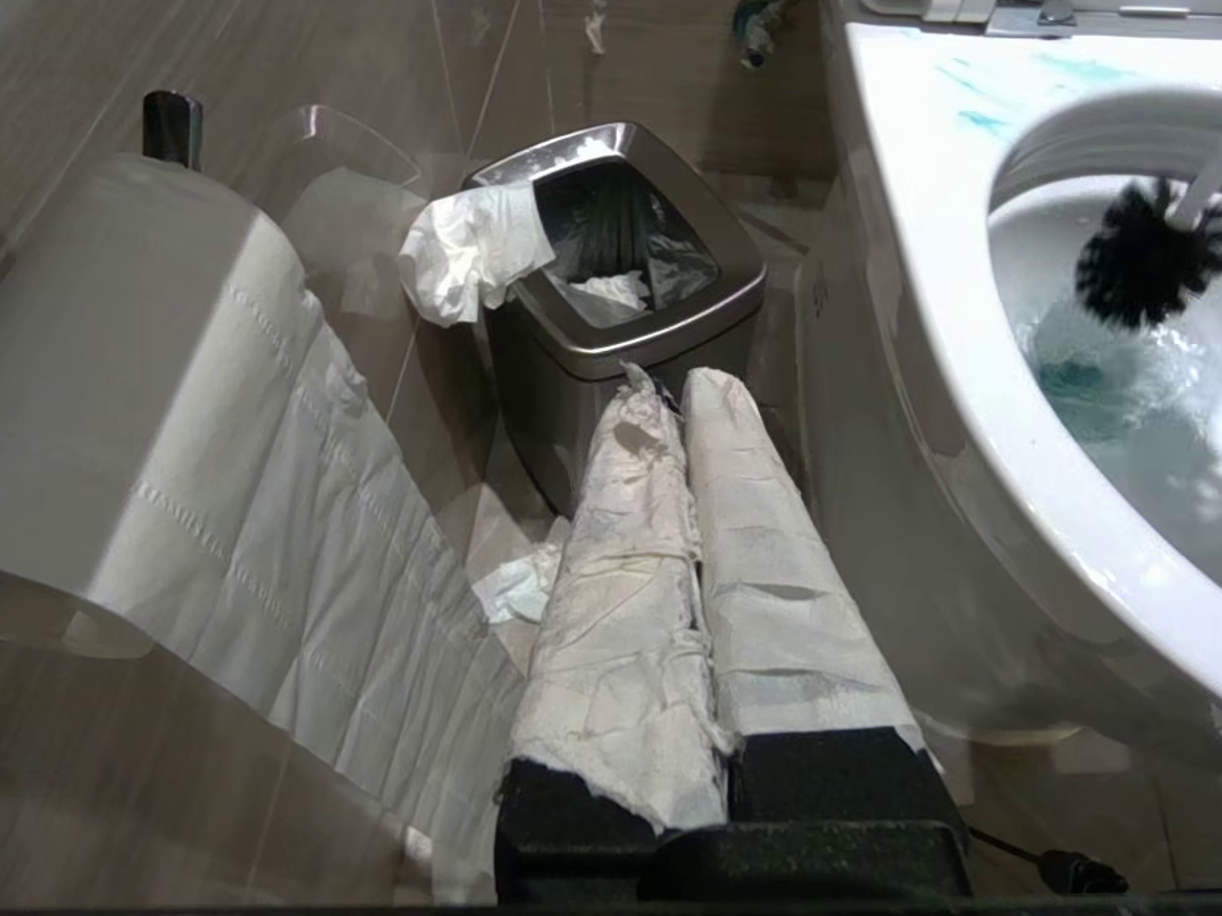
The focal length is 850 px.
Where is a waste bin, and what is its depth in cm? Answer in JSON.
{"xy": [637, 216], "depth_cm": 72.3}
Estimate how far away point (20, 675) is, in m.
0.271
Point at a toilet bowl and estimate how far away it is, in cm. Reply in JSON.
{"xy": [1126, 510], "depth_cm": 37.1}
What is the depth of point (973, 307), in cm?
43.7
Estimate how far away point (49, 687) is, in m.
0.284
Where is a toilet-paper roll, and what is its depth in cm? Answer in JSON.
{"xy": [143, 463], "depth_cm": 17.7}
